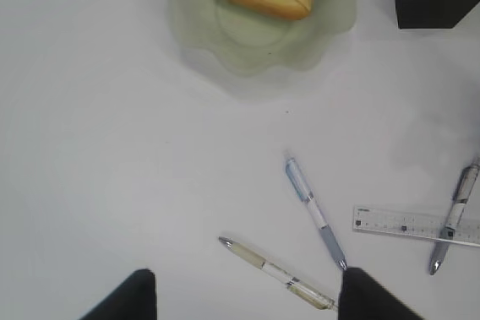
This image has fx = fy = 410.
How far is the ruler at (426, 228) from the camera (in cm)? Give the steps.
Actual size ~ 2.8 cm
Opposite edges: (425, 239), (428, 215)
Apparent size = sqrt((428 - 425)**2 + (239 - 215)**2) = 24 px
Distance from the camera = focal length * actual size / apparent size = 410 * 2.8 / 24 = 47.8 cm
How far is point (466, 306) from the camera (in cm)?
46.3
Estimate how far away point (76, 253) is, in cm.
43.9
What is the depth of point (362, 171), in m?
0.478
